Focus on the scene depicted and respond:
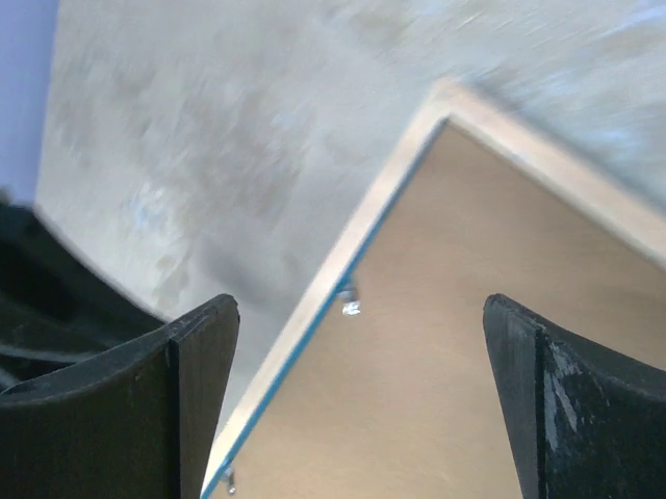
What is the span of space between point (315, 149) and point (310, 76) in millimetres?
46

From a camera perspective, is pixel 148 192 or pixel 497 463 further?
pixel 148 192

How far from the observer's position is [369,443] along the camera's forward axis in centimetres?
26.3

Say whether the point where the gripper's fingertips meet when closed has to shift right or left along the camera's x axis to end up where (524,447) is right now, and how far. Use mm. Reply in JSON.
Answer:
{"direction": "right", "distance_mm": 39}

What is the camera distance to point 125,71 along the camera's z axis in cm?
41.7

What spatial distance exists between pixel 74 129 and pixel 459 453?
0.474 metres

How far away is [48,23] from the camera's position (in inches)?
20.66

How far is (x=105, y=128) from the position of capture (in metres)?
0.441

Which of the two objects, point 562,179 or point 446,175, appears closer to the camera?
point 562,179

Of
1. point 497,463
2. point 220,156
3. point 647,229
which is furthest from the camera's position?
point 220,156

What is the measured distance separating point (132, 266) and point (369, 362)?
26.1 cm

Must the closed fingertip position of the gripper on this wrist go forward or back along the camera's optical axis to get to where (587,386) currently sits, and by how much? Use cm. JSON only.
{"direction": "back", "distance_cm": 7.1}

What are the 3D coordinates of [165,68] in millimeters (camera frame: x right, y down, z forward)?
(-135, -148, 379)

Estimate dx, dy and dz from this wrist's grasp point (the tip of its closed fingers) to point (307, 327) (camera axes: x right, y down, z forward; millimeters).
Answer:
(-25, 31, 132)

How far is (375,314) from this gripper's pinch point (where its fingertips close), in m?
0.112

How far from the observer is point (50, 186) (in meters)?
0.520

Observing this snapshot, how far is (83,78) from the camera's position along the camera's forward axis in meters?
0.464

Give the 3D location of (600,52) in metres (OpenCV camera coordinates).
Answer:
(0.114, -0.084, 0.185)

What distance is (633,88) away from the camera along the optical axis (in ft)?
0.583

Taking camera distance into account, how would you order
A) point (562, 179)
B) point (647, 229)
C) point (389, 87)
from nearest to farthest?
point (647, 229), point (562, 179), point (389, 87)

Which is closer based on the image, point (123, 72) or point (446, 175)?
point (446, 175)

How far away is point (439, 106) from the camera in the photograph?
231 mm

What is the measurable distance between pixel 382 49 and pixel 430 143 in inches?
2.50

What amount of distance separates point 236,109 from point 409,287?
182 mm

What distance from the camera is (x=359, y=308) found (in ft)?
0.866

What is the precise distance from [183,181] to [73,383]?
0.309 m

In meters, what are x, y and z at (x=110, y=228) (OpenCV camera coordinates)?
(-0.209, -0.020, 0.442)
